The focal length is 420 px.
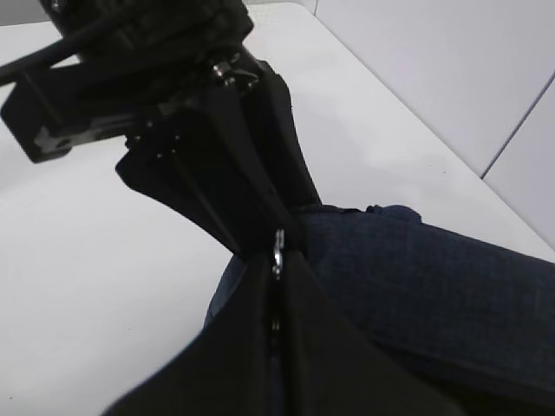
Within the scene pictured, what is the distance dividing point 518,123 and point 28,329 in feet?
1.649

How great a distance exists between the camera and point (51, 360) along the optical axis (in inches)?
12.44

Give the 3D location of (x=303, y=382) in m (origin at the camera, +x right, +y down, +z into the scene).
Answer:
(0.004, 0.028, 0.064)

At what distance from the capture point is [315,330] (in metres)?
0.080

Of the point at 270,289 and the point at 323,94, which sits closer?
the point at 270,289

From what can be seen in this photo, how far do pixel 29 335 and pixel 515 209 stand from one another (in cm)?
49.4

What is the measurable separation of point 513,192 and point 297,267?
0.459 metres

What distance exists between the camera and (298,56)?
64.7cm

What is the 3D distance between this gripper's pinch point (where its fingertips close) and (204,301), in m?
0.255

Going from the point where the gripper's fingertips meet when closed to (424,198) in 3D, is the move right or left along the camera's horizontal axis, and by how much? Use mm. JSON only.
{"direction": "right", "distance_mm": 162}

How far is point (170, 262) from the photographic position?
38.1 cm

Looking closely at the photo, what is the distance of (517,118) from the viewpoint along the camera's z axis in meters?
0.462

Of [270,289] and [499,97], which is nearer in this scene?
[270,289]

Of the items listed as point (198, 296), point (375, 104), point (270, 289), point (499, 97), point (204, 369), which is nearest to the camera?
point (204, 369)

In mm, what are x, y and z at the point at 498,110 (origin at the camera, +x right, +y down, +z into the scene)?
(245, -92, 481)

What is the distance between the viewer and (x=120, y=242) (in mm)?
390

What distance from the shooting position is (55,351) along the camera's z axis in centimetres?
32.0

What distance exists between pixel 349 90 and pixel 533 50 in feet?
0.765

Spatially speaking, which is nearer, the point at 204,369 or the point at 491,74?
the point at 204,369

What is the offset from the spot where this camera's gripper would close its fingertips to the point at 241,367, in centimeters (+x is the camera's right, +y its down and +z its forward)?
(-0.5, 0.3, -5.3)

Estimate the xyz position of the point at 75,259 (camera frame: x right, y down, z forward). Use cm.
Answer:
(-17.8, 5.9, 37.4)

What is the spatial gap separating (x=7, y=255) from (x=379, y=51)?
54.6 cm

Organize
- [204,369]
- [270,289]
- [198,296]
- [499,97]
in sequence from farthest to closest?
[499,97] → [198,296] → [270,289] → [204,369]

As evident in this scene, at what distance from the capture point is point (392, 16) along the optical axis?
605 millimetres

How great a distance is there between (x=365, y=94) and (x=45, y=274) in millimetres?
450

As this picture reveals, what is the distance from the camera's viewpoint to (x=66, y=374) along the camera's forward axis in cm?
31.1

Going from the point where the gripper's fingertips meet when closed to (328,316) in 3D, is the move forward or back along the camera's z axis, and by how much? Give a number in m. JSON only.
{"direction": "back", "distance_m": 0.036}
